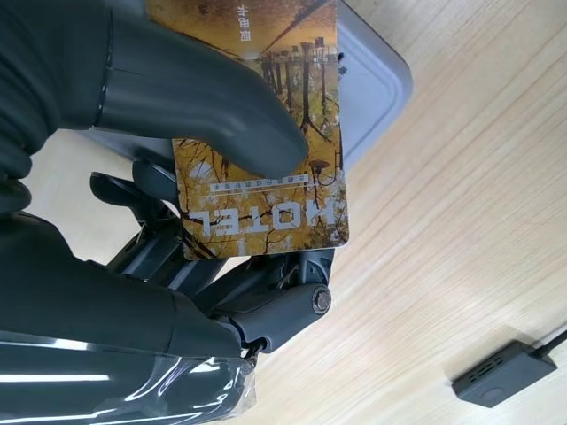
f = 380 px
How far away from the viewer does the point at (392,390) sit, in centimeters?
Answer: 26.8 centimeters
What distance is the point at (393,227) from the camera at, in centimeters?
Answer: 18.5 centimeters
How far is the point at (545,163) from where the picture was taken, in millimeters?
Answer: 167 millimeters
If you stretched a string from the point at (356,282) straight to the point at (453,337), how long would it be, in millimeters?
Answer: 86 millimeters
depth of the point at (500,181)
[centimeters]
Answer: 17.2 centimeters
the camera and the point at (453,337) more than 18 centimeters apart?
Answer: yes
